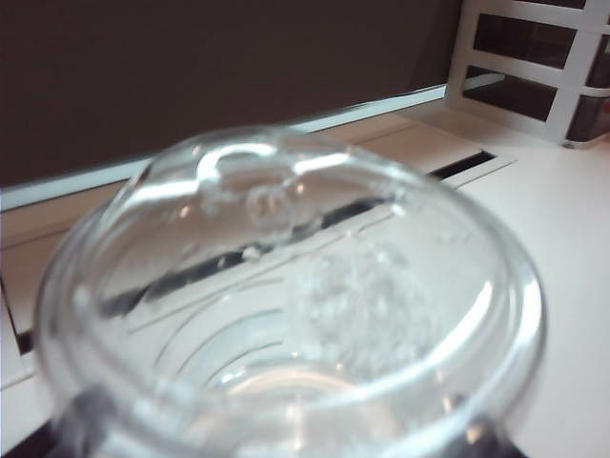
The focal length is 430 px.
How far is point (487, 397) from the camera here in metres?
0.181

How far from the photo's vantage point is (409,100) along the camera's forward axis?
0.498m

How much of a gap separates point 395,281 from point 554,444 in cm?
10.3

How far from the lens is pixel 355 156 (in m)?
0.378

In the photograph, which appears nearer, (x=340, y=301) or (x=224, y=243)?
(x=340, y=301)

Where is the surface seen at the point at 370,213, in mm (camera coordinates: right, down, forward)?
(41, -12, 308)

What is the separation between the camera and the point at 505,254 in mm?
266

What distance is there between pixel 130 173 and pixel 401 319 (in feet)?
0.756

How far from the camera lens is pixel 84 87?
27.4 cm

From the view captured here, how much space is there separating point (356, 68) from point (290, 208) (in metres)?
0.177

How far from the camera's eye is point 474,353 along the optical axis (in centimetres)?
20.0

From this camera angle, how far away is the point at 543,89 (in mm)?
410

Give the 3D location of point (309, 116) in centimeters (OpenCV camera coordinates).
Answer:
(-0.4, -10.7, 40.9)

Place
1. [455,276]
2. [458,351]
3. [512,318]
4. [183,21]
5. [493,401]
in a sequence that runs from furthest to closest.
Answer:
[183,21], [455,276], [512,318], [458,351], [493,401]

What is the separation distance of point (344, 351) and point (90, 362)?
0.113 meters

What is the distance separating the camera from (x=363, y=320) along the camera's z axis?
0.706 ft

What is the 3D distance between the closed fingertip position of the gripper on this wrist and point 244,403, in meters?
0.090

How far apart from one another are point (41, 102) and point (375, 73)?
0.943 feet

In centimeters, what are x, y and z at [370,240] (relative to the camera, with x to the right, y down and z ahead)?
(3.7, 0.7, 27.7)

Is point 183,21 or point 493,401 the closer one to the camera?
point 493,401

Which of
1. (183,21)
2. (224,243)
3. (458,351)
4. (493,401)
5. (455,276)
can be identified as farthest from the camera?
(183,21)

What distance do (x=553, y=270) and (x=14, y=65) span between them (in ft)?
1.087

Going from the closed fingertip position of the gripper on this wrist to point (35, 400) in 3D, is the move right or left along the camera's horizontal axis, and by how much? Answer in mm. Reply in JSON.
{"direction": "left", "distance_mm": 101}

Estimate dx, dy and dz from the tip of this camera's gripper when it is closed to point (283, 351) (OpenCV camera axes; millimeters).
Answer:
(-4, 17, 101)

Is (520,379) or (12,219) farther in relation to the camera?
(12,219)

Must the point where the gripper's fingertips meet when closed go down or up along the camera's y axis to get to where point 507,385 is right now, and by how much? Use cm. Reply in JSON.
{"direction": "down", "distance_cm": 2.8}

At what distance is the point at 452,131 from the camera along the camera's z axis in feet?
1.426
